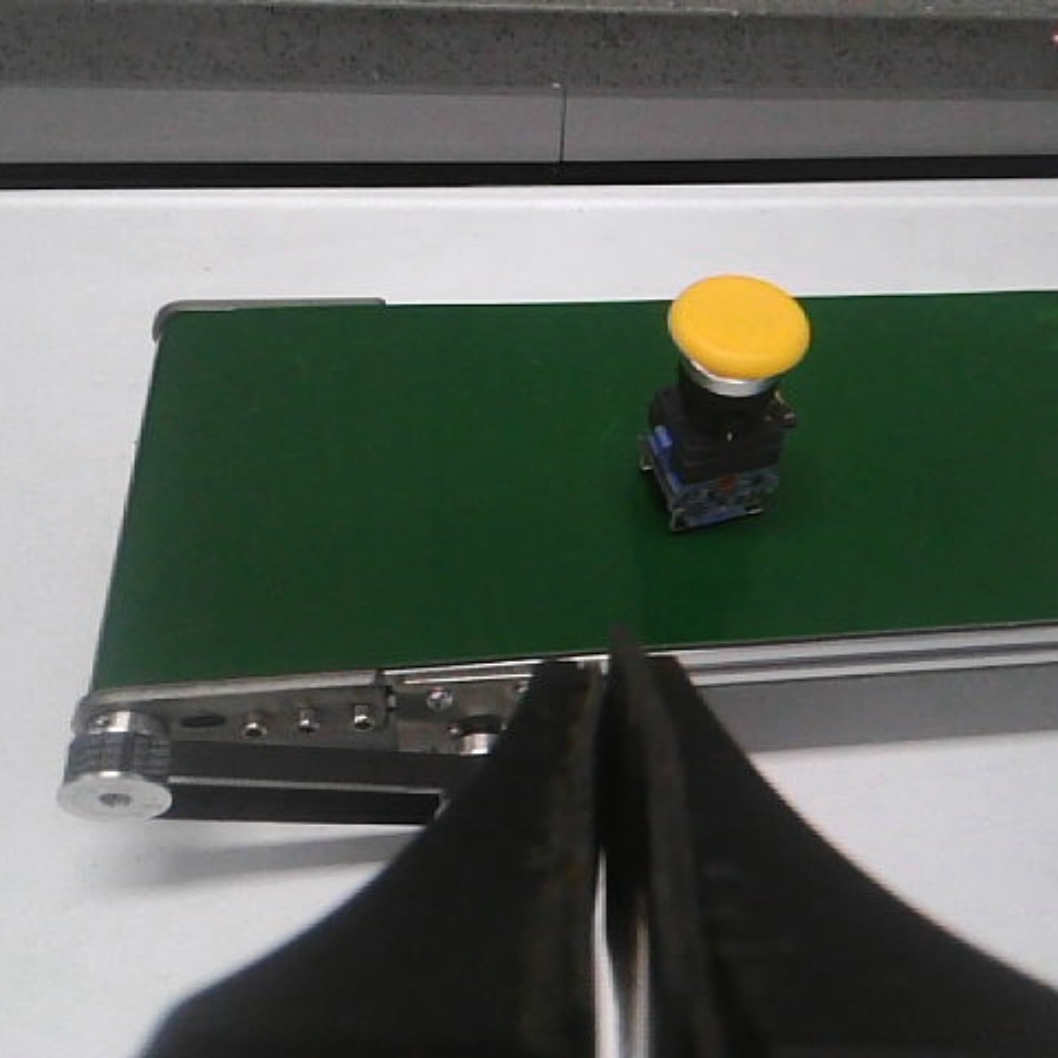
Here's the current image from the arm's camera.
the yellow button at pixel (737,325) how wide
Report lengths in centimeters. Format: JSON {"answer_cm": 3.8}
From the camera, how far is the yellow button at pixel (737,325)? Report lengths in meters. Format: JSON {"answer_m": 0.288}
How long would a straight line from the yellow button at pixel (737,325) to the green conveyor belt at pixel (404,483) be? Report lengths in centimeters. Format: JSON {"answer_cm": 12.0}
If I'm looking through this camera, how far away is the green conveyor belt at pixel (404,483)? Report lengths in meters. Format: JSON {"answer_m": 0.341}
